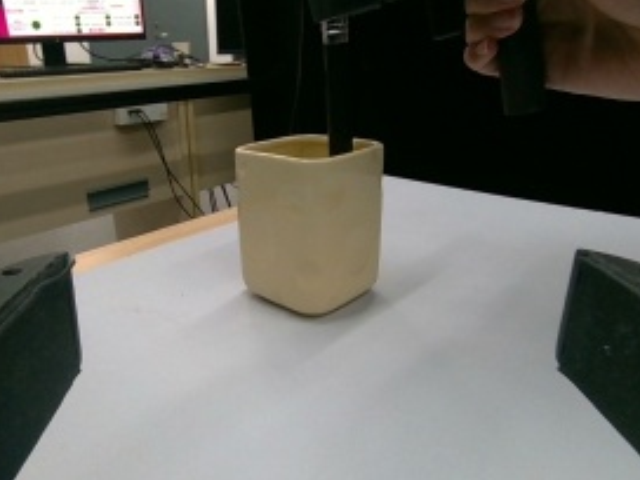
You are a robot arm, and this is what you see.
[INFO] the cup grip opening (centimeters): 9.7
[INFO] depth at the cup (centimeters): 31.8
